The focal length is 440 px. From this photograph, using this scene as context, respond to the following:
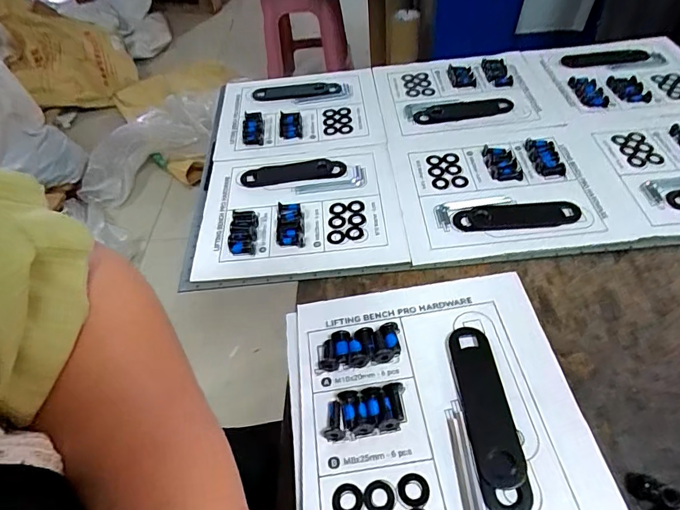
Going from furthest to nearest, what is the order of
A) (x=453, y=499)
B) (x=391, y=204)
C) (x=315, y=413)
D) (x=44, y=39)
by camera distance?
(x=44, y=39)
(x=391, y=204)
(x=315, y=413)
(x=453, y=499)

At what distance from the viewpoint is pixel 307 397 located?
1.096 ft

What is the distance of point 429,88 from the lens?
2.096ft

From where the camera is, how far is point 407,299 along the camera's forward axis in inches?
14.70

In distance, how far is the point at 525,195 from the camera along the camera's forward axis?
48.6 cm

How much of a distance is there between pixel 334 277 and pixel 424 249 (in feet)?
0.314

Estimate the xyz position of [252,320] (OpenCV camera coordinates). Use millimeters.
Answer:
(-241, 179, 1218)

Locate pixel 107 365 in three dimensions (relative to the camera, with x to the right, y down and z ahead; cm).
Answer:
(-11.8, 5.6, 22.4)

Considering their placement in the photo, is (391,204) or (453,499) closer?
(453,499)

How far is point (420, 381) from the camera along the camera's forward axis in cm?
32.8

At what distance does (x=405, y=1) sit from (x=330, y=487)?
1663 millimetres

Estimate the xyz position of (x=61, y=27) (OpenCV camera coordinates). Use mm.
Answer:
(-1183, -965, 1882)

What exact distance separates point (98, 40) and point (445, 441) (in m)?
2.294

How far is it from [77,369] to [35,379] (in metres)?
0.017

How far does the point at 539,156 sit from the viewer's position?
1.691 ft

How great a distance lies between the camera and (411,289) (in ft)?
1.250

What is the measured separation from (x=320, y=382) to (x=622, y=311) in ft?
0.925

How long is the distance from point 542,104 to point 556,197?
0.571ft

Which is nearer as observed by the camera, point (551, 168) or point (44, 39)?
point (551, 168)

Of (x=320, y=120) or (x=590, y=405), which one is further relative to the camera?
(x=320, y=120)

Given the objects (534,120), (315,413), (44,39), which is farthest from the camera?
(44,39)

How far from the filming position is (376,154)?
0.558 m

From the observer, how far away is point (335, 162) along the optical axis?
54.5 centimetres
